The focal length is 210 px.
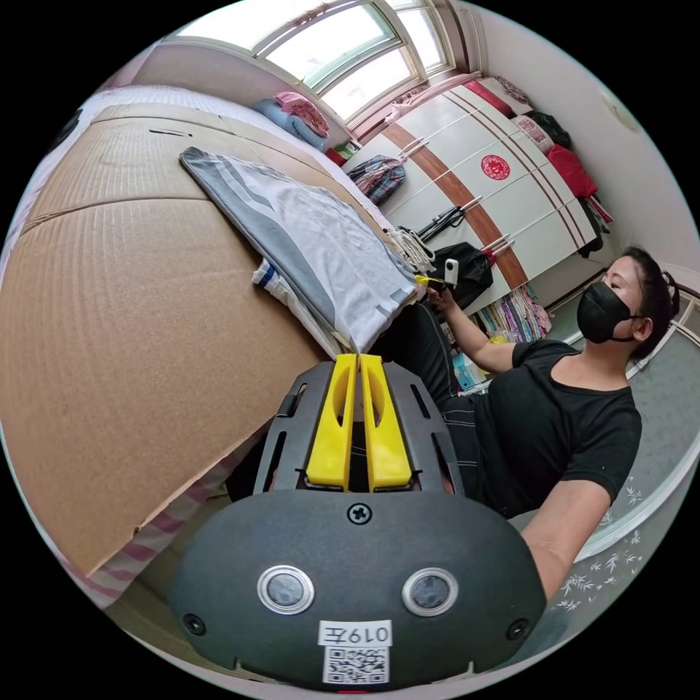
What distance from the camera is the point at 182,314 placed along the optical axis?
11.8 centimetres

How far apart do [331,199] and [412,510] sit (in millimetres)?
728

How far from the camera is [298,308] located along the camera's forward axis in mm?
194

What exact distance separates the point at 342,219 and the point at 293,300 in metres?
0.448

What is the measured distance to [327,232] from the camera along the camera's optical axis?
38.1 cm

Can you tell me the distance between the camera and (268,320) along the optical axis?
0.594 feet

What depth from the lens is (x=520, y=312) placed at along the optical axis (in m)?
1.880

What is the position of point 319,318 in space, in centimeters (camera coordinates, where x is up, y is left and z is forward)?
(3.7, 3.3, 20.6)

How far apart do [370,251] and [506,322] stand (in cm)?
225.6

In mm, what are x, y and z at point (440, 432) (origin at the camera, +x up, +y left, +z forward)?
(-31, -35, 74)

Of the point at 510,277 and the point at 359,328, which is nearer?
the point at 359,328

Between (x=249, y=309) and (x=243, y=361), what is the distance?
5.2 cm

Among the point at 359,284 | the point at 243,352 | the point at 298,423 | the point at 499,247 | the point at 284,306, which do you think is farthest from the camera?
the point at 499,247

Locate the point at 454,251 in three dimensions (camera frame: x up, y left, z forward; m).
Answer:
(1.080, -1.075, 1.853)

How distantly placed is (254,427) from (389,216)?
103.55 inches

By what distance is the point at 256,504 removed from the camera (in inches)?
1.82

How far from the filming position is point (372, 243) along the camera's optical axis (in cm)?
60.4

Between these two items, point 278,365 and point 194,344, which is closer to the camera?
point 194,344

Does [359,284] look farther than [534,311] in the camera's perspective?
No

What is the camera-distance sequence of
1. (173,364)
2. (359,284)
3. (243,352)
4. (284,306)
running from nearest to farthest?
(173,364), (243,352), (284,306), (359,284)

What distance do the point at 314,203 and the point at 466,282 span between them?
1.995 metres

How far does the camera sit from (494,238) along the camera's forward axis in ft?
5.573

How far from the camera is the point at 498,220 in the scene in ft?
5.246
